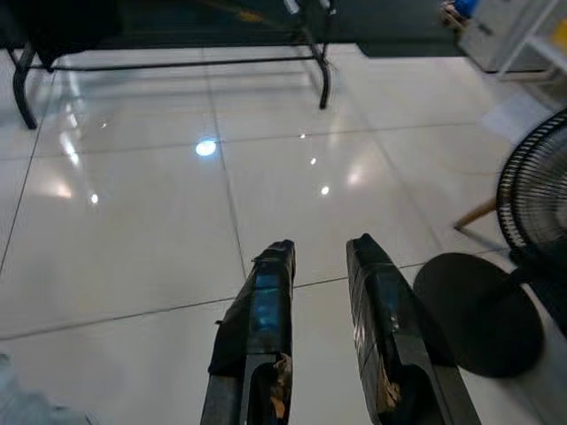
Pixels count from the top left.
**Question:** Tell me the distance between the camera and the surface at (482, 265).
**Answer:** Estimated at 38 inches.

**Question:** closer one? the surface at (17, 149) / the surface at (527, 390)
**Answer:** The surface at (527, 390), by the look of it.

**Question:** For the log: distance between the surface at (17, 149) and the surface at (527, 390)?
**Answer:** It comes to 58 inches.

